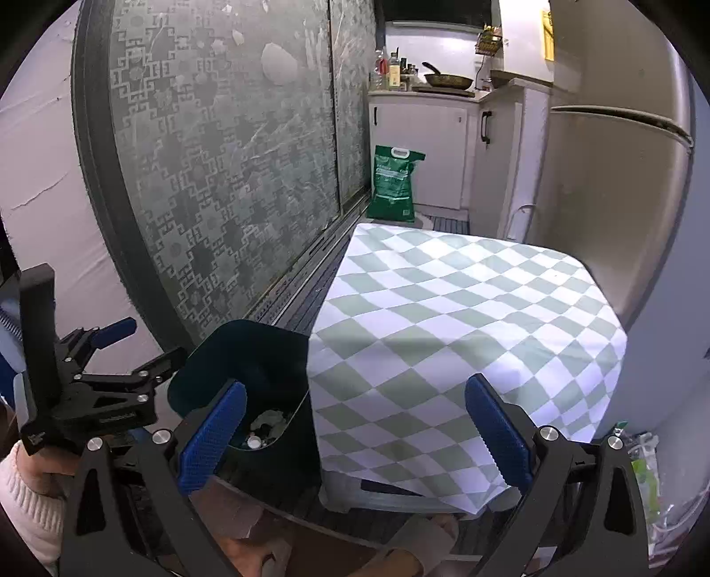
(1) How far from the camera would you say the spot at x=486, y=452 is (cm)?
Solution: The depth is 18.0 centimetres.
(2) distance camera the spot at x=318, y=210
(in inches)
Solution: Its depth is about 39.2 inches.
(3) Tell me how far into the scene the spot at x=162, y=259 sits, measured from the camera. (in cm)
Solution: Estimated at 40.3 centimetres.
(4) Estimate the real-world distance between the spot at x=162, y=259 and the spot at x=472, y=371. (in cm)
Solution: Roughly 50.6 centimetres in a straight line.
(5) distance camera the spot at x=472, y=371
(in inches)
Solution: Depth: 7.0 inches.
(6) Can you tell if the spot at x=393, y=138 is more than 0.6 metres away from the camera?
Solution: yes
